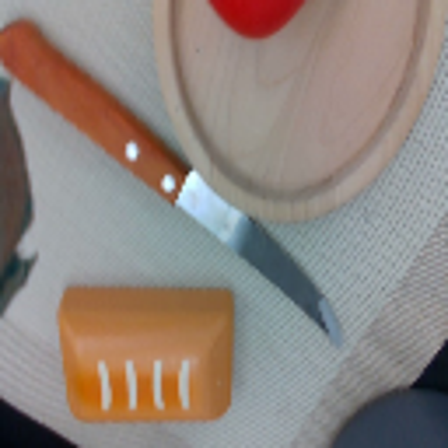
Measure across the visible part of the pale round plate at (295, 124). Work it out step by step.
Actual size ~ 11.0 cm
Opposite edges: (169, 110), (418, 110)
Size in the image = 418 - 169 = 249 px
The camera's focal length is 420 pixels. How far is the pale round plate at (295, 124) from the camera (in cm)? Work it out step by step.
Distance = focal length * actual size / size in the image = 420 * 11.0 / 249 = 18.6 cm
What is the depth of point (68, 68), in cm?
19.3
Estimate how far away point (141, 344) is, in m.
0.217
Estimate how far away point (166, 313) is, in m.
0.220
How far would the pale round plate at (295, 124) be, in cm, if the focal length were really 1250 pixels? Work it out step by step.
Distance = focal length * actual size / size in the image = 1250 * 11.0 / 249 = 55.2 cm
